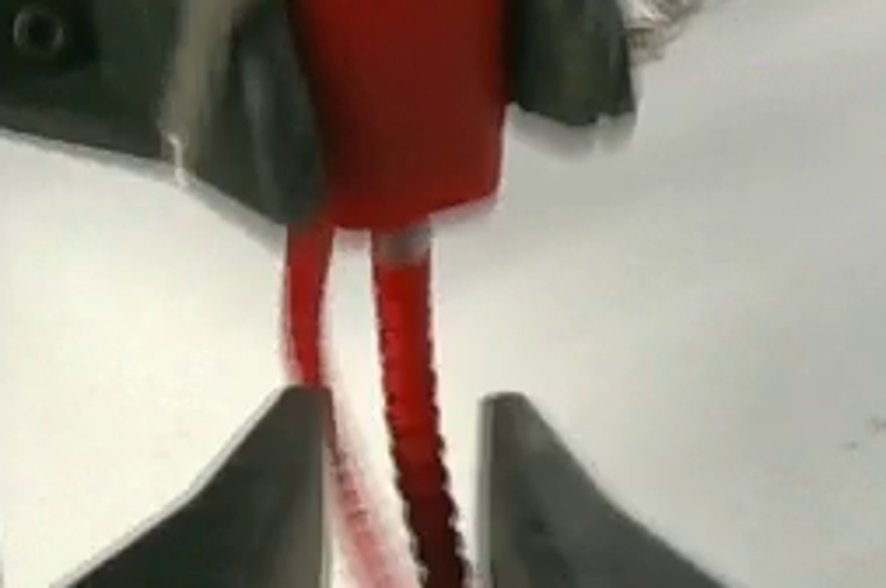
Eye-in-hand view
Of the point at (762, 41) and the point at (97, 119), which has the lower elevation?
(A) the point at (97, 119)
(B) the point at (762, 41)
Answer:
B
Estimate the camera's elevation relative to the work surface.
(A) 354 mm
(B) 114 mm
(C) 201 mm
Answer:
A
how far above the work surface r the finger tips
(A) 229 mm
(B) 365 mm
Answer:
A
